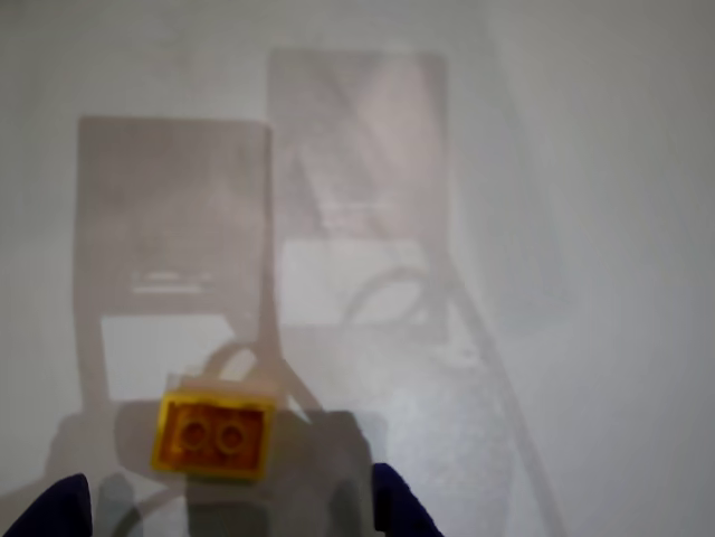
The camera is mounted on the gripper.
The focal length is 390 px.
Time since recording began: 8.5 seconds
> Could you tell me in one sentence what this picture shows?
A yellow toy brick with its hollow underside showing sits on a pale surface between two dark gripper tips, with shadows cast across the surface.
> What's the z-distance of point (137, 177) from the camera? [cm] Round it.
Approx. 12 centimetres
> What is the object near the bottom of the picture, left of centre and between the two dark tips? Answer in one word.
Brick
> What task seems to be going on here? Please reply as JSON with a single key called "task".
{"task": "positioning a gripper to pick up a toy brick"}
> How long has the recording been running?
8.5 seconds
